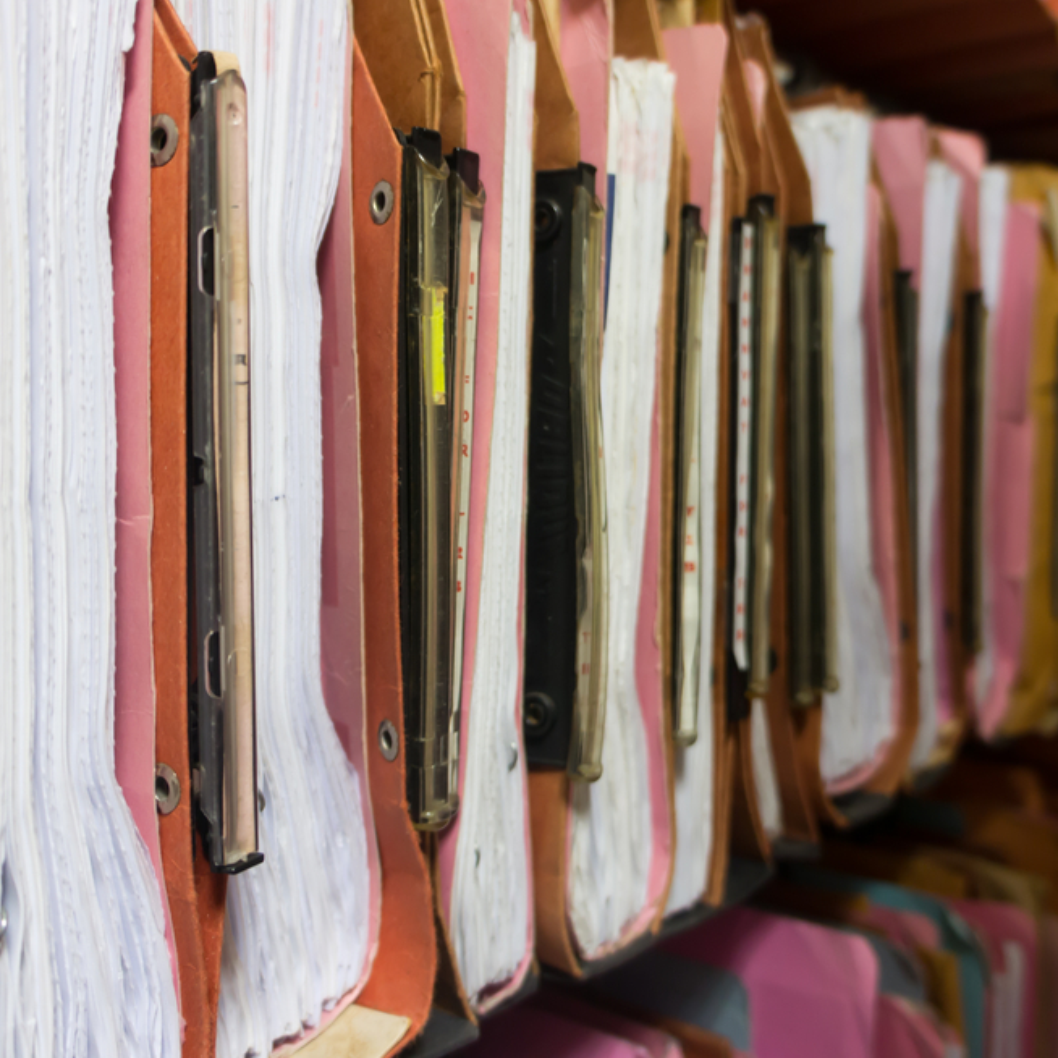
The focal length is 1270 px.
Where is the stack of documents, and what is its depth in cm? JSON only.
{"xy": [626, 518], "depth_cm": 37.5}
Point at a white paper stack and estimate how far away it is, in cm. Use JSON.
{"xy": [499, 612], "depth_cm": 34.2}
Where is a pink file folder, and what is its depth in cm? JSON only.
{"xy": [1010, 457], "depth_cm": 58.6}
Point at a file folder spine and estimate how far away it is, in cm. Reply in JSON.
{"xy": [222, 466], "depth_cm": 27.3}
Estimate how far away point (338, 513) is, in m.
0.312
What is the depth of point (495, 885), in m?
0.346
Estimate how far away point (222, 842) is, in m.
0.273
